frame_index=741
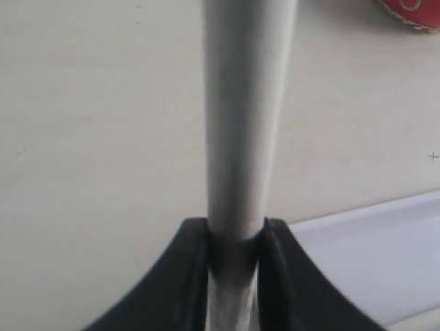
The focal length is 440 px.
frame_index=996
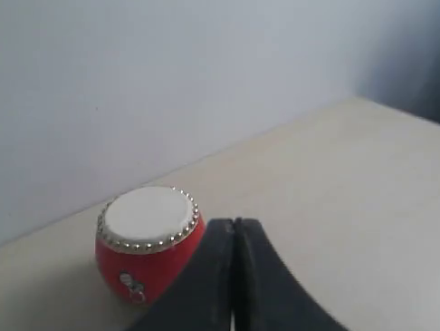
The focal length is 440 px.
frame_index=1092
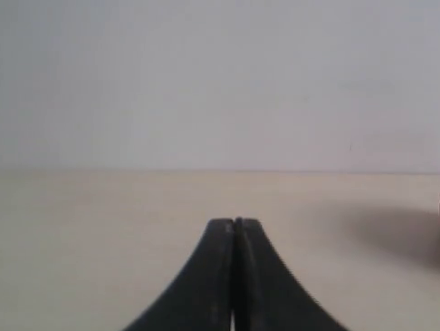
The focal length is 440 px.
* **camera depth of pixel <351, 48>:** 63.1cm.
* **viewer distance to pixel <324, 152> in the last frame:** 70.7cm.
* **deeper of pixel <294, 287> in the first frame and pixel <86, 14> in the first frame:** Pixel <86, 14> in the first frame.
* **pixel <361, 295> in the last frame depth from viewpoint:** 45.4cm.
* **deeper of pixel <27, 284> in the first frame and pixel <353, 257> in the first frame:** Pixel <353, 257> in the first frame.
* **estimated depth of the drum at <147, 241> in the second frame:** 51.2cm.
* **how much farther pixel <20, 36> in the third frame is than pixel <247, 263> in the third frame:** 52.1cm.
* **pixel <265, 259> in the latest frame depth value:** 9.5cm.
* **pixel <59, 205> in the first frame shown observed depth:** 30.0cm.
